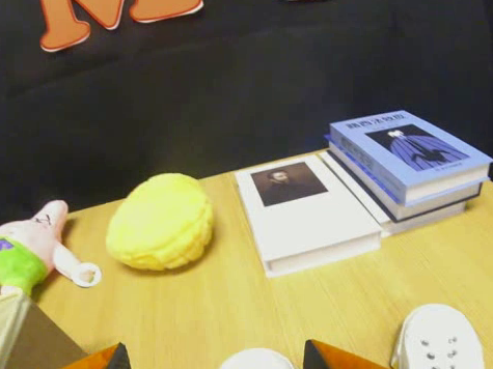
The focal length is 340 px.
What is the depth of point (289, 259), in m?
0.393
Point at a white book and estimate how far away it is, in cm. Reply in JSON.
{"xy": [313, 227], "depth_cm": 41.3}
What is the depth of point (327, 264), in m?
0.396
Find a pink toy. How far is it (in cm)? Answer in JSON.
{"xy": [23, 250], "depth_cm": 44.8}
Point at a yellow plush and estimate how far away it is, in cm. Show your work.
Position in the image: (161, 227)
Edges: (110, 221), (212, 221)
Size in the image = 212 − 110 = 102 px
Actual size ≈ 13.1 cm
Distance from the camera = focal length × actual size ÷ size in the image = 340 × 13.1 ÷ 102 = 43.7 cm
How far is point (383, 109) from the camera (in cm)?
71.9
